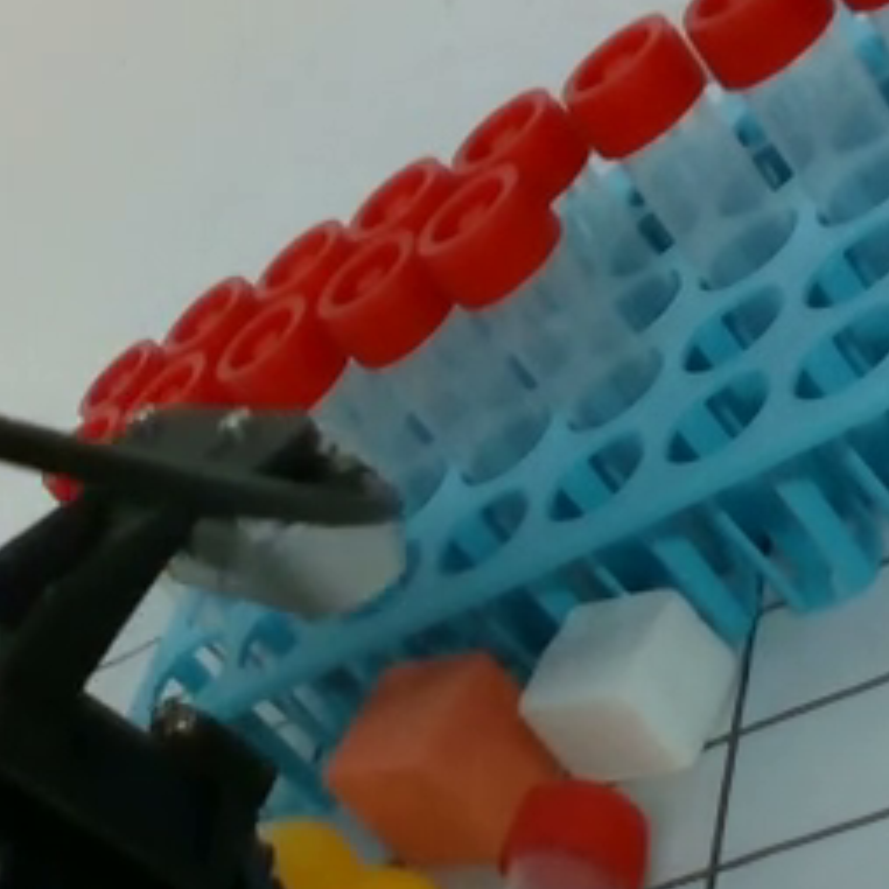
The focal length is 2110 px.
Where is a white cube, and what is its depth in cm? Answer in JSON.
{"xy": [628, 691], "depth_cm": 42.5}
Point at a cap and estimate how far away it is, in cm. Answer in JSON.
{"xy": [761, 8], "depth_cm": 41.6}
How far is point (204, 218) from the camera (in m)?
0.680
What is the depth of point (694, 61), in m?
0.437
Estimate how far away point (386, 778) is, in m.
0.449
